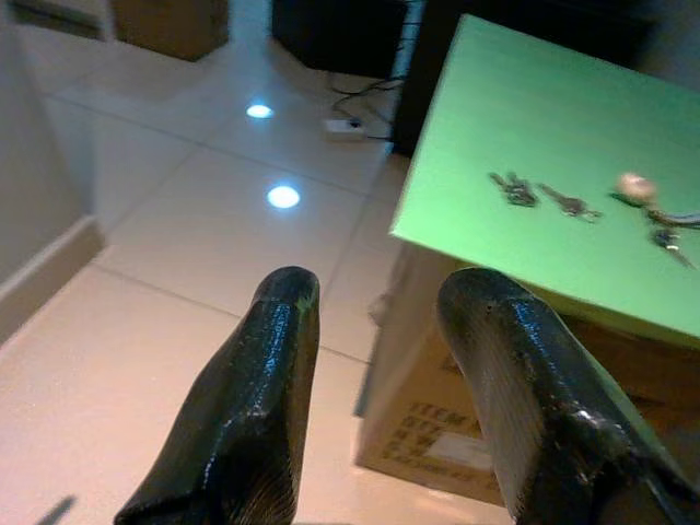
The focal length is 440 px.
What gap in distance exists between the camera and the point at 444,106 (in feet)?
1.678

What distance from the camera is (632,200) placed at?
1.437ft

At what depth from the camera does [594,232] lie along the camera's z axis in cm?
41.0

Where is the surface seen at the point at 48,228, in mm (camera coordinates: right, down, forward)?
(-584, -62, 856)

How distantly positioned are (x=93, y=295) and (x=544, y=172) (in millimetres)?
838

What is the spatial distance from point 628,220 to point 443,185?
0.190 m

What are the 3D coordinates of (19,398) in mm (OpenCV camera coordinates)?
(-552, 232, 740)

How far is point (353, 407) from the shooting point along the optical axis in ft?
2.664

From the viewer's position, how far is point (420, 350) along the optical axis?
45.5 cm

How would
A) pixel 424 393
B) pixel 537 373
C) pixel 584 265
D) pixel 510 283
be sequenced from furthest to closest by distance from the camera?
pixel 424 393 > pixel 584 265 > pixel 510 283 > pixel 537 373

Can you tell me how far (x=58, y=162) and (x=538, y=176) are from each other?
0.838 meters

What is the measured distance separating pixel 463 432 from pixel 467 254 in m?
0.306

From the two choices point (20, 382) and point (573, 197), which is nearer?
point (573, 197)

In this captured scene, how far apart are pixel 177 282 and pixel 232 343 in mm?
914

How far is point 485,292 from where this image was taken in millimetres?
83

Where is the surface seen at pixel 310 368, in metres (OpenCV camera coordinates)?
(-0.007, 0.020, 0.083)

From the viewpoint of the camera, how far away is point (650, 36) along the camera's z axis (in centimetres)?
97.3

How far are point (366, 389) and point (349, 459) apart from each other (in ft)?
0.437

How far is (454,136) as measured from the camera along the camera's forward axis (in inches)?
18.62

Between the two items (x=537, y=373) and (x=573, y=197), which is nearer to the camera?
(x=537, y=373)

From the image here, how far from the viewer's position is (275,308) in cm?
7.6

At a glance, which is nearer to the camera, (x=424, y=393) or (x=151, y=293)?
(x=424, y=393)

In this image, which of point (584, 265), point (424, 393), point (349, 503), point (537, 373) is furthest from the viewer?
point (349, 503)
